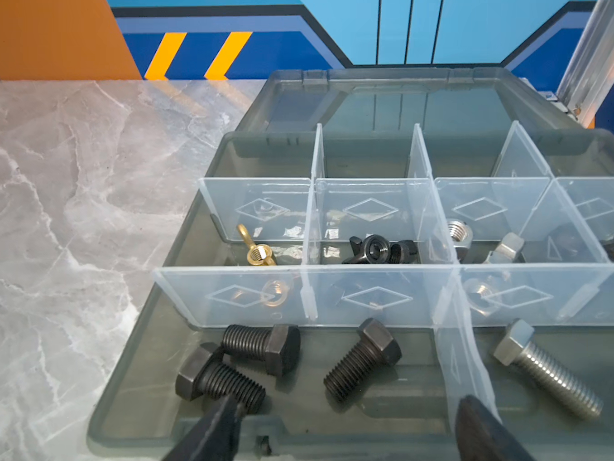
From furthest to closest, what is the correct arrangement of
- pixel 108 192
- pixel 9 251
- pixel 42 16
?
pixel 42 16 > pixel 108 192 > pixel 9 251

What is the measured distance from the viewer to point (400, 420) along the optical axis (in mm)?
148

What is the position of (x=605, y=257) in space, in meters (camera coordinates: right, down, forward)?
(0.142, 0.012, 0.127)

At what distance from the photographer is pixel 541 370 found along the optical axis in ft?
0.450

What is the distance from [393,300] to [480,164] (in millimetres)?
153

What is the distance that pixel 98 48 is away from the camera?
0.440 m

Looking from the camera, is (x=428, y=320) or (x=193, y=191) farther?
(x=193, y=191)

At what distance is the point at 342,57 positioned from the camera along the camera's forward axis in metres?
0.403

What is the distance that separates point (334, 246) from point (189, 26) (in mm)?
347

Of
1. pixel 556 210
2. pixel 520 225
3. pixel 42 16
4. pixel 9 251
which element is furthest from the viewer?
pixel 42 16

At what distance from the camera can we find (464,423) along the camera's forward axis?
8.2 centimetres

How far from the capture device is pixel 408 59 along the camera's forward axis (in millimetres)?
392

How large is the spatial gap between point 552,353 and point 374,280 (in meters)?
0.118

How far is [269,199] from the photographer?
20.0 centimetres

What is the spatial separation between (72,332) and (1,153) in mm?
259

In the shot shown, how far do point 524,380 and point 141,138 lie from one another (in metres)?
0.394

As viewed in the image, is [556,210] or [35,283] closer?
[556,210]

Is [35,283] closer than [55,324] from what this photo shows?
No

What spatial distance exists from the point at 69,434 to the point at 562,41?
57.5cm

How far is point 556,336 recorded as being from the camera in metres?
0.160

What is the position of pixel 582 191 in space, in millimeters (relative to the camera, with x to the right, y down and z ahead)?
(169, -22, 166)

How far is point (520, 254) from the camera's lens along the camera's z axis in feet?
0.643

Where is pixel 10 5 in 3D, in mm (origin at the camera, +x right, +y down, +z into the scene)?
(-347, -250, 421)
